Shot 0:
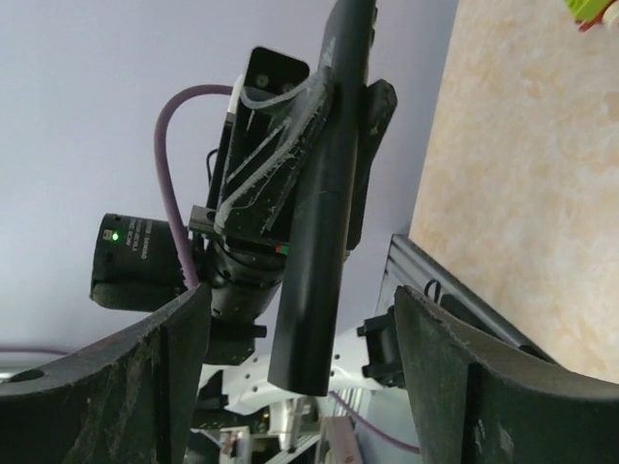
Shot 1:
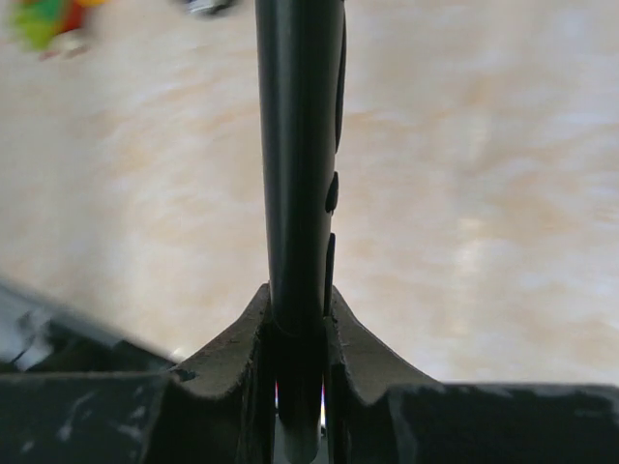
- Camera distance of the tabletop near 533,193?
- Approximately 236 mm.
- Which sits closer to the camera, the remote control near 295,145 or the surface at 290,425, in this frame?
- Going with the remote control near 295,145.
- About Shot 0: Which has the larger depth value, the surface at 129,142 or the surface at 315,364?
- The surface at 129,142 is farther.
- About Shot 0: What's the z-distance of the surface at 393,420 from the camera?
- Looks like 729 mm.
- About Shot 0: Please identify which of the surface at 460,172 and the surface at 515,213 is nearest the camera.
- The surface at 515,213, I think.
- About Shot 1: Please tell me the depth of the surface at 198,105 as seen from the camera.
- Depth: 346 mm.
